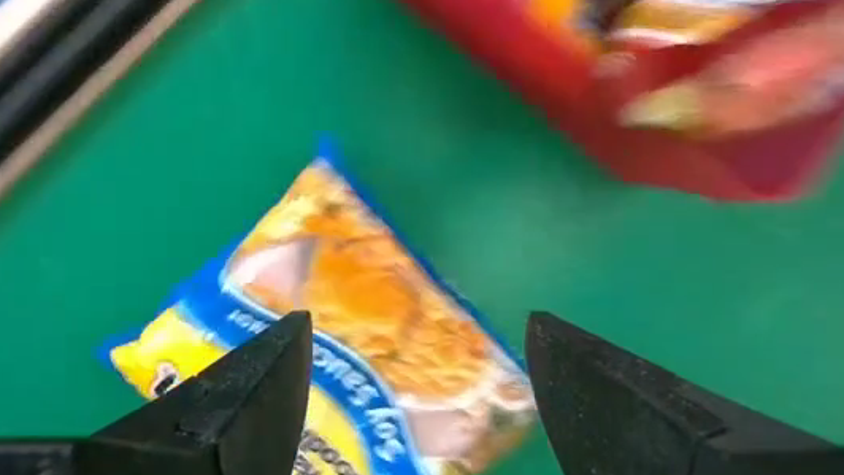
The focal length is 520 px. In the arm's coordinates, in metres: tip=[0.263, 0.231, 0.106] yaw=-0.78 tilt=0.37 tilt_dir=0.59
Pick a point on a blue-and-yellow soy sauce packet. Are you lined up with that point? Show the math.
Blue-and-yellow soy sauce packet: pixel (340, 334)
Going straight down, the gripper lands at: (387, 300)
Gap right in the image ≈ -0.017 m
Gap up in the image ≈ -0.011 m
Image right, in the arm's axes = (cos(yaw), sin(yaw)) = (cos(-0.78), sin(-0.78)) = (0.711, -0.703)
Image up, in the arm's axes = (-sin(yaw), cos(yaw)) = (0.703, 0.711)
Move = gap right · image right + gap up · image up = -0.017 · (0.711, -0.703) + (-0.011) · (0.703, 0.711) = (-0.020, 0.004) m
Target = tip + move = (0.263, 0.231) + (-0.020, 0.004) = (0.243, 0.235) m
Distance to move = √((-0.020)² + 0.004²) = 0.02040 m
Lined up (within 0.02 m)? 0.02040 ≥ 0.02, so no
